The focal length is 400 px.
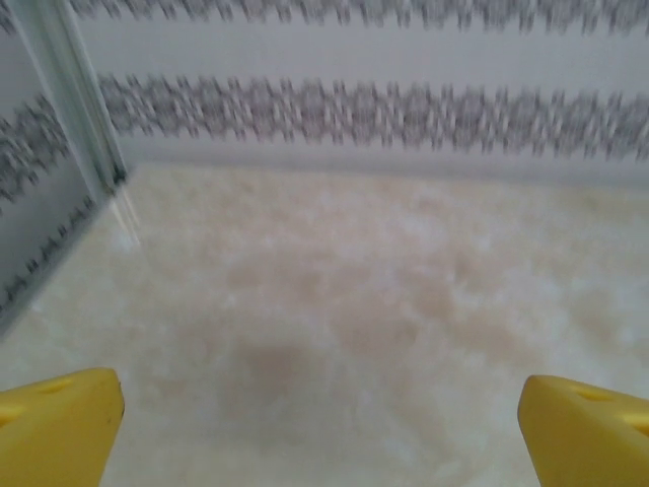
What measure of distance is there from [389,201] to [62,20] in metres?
0.400

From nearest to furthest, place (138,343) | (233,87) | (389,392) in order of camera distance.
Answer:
(389,392) < (138,343) < (233,87)

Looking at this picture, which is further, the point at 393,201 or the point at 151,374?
the point at 393,201

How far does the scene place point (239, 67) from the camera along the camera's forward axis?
17.33 inches

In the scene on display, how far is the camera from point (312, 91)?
0.451m

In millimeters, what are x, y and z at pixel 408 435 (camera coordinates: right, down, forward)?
(60, 126, 264)

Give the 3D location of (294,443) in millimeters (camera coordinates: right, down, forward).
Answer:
(-15, 129, 260)

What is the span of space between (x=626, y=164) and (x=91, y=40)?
2.075 feet

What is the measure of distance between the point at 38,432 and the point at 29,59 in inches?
18.90

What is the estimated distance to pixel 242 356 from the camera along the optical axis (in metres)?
0.309

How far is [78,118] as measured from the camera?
468 millimetres

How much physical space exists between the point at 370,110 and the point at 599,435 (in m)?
0.434

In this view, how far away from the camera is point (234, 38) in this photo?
42.1 cm

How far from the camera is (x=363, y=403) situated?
0.921 ft

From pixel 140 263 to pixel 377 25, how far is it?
0.333 metres

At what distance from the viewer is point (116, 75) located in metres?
0.459

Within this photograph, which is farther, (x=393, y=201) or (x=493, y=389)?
(x=393, y=201)

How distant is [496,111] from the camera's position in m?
0.445

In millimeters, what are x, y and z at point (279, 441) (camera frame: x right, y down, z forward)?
(-25, 128, 261)

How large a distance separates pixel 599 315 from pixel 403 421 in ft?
0.674

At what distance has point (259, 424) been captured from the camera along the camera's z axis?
0.269m

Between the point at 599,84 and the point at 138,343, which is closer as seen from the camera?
the point at 138,343

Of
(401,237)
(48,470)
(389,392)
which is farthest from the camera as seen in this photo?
(401,237)
